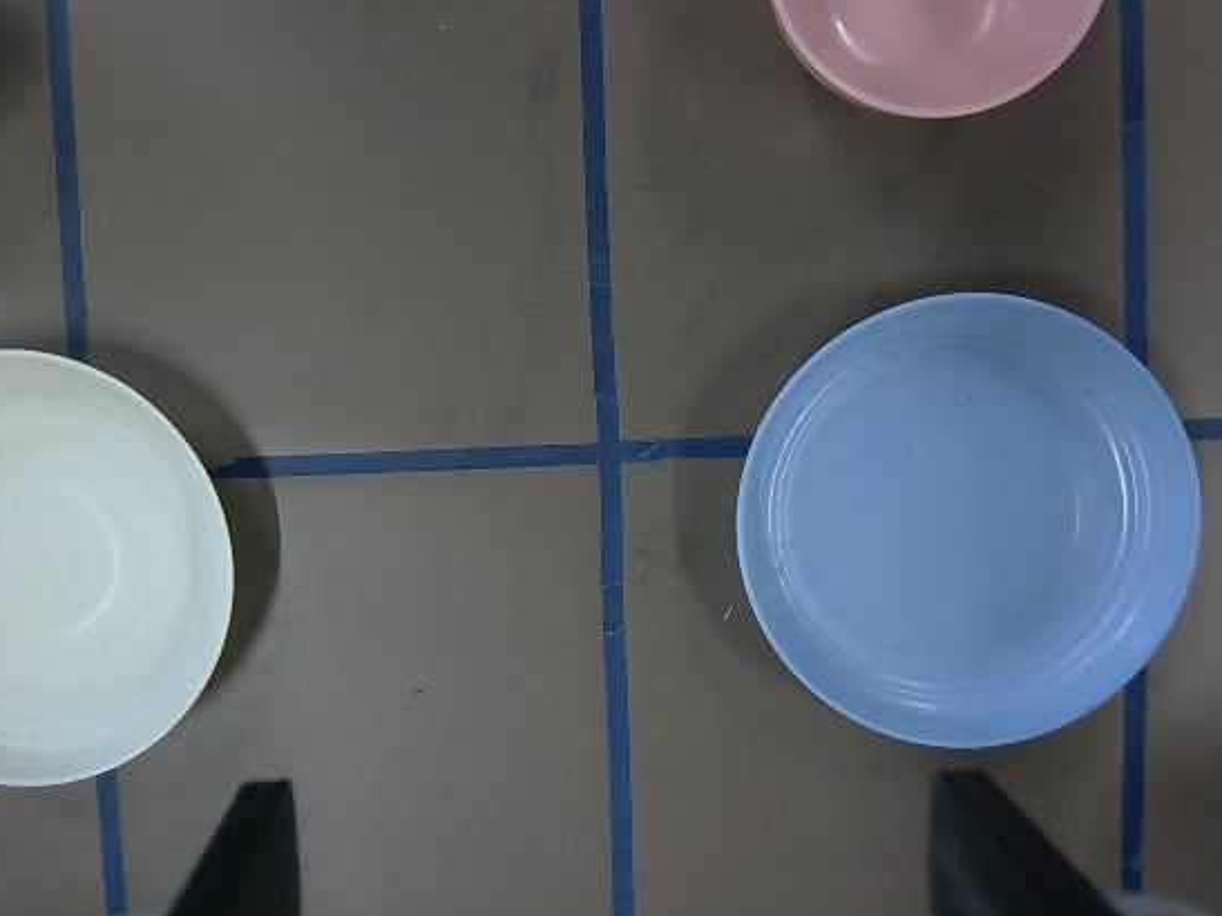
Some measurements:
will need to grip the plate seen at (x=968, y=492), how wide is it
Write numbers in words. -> twenty centimetres
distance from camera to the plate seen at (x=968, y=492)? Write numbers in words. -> forty-seven centimetres
